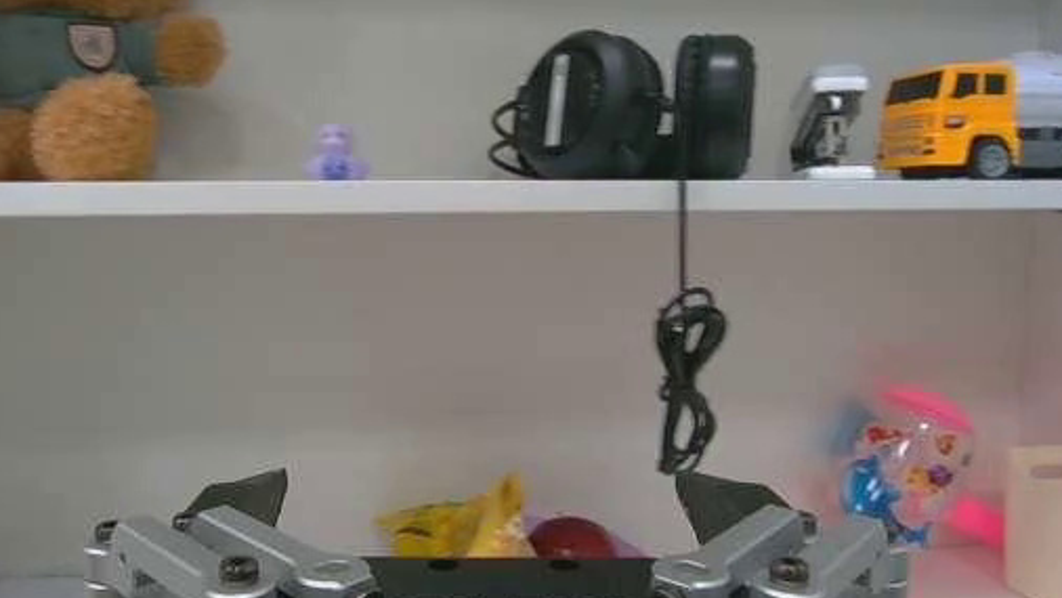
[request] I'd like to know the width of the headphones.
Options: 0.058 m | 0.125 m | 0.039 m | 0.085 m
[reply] 0.085 m
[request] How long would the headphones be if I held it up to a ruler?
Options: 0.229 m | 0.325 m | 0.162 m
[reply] 0.162 m
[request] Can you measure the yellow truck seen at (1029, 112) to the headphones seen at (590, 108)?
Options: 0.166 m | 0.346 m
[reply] 0.346 m
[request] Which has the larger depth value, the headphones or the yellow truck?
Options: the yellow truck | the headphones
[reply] the yellow truck
